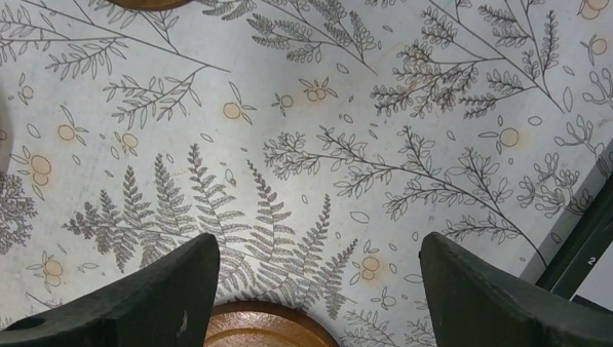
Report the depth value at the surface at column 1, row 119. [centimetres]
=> Roughly 23.4 cm
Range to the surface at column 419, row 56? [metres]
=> Roughly 0.206 m
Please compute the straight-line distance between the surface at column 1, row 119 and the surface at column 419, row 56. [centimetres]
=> Roughly 21.4 cm
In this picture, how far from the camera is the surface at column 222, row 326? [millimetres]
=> Roughly 241 mm
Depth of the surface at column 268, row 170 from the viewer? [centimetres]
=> Roughly 22.7 cm
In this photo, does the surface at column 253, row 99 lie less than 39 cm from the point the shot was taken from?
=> Yes
